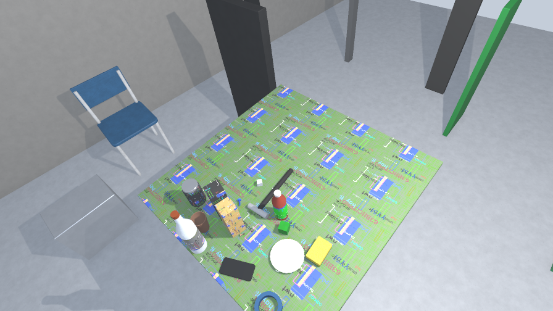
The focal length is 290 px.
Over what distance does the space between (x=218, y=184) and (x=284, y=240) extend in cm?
38.3

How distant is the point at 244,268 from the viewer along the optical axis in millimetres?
1240

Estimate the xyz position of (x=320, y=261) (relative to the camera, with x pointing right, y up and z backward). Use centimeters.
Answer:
(18.1, -43.3, -120.2)

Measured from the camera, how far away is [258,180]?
4.911 feet

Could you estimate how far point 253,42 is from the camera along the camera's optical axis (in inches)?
80.70

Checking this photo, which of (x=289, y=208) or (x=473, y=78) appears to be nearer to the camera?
(x=289, y=208)

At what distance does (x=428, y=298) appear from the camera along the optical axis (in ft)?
6.312

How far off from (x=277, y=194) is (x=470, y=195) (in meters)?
1.919

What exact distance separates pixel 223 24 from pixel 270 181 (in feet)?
4.344

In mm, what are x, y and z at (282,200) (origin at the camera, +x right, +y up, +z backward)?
(25, -195, -1262)

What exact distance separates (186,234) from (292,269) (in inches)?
17.86

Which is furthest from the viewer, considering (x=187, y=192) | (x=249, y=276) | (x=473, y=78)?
(x=473, y=78)

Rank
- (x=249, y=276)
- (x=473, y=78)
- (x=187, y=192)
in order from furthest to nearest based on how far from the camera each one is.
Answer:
(x=473, y=78), (x=187, y=192), (x=249, y=276)

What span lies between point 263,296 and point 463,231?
5.817 feet

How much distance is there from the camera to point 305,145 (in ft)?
5.400

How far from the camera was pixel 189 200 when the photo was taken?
4.664ft

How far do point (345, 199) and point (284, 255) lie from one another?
0.394m

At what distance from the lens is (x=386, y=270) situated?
206.3cm

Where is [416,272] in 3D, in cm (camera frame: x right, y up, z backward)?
(97.2, -81.0, -203.4)

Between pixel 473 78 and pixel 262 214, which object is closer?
pixel 262 214

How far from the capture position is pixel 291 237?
131.2cm

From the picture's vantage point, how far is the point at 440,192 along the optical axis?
2.399 m
